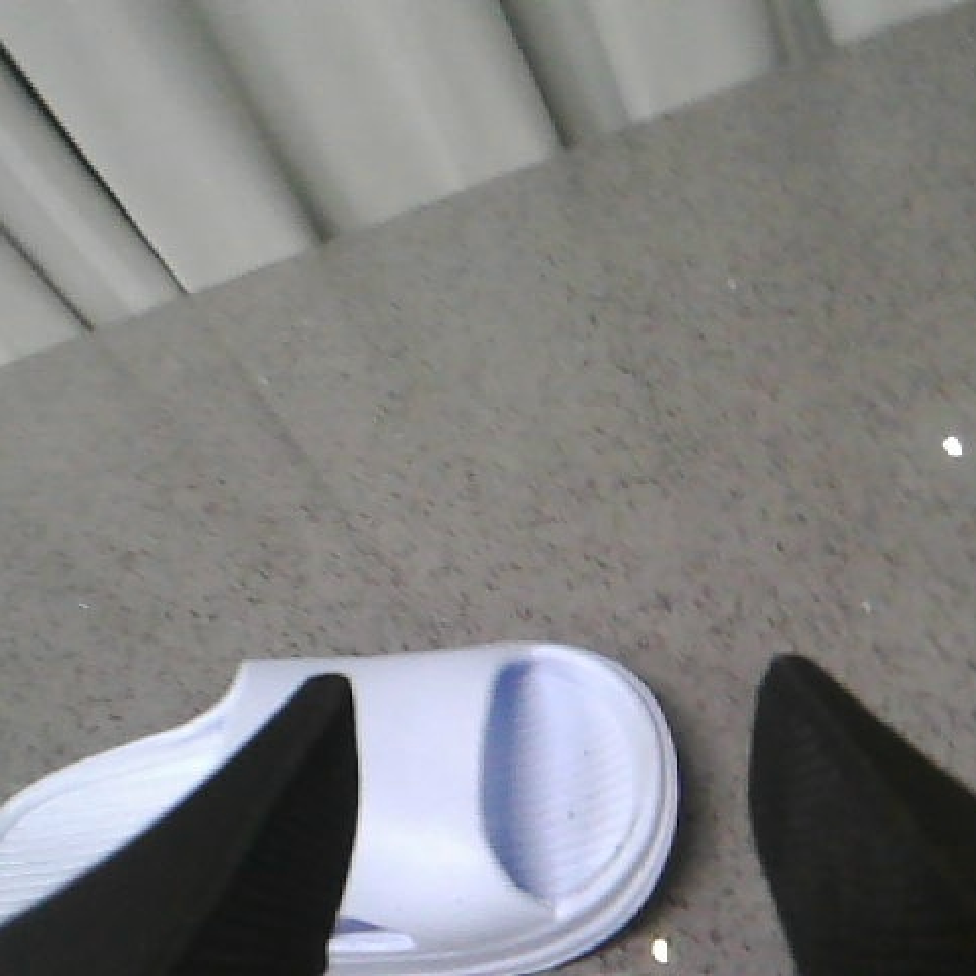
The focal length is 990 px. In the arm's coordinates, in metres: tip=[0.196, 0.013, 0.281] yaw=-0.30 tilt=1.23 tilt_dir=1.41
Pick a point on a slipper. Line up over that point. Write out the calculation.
Slipper: pixel (517, 818)
Spot straight below the gripper: below the image
Offset right in the image ≈ -0.071 m
Offset up in the image ≈ 0.078 m
Image right, in the arm's axes = (cos(yaw), sin(yaw)) = (cos(-0.30), sin(-0.30)) = (0.955, -0.296)
Image up, in the arm's axes = (-sin(yaw), cos(yaw)) = (0.296, 0.955)
Move = offset right · image right + offset up · image up = -0.071 · (0.955, -0.296) + 0.078 · (0.296, 0.955) = (-0.045, 0.096) m
New position = tip + move = (0.196, 0.013) + (-0.045, 0.096) = (0.151, 0.109) m
Distance to move = √((-0.045)² + 0.096²) = 0.106 m
Lined up before the move (within 0.02 m)? 0.106 ≥ 0.02, so no
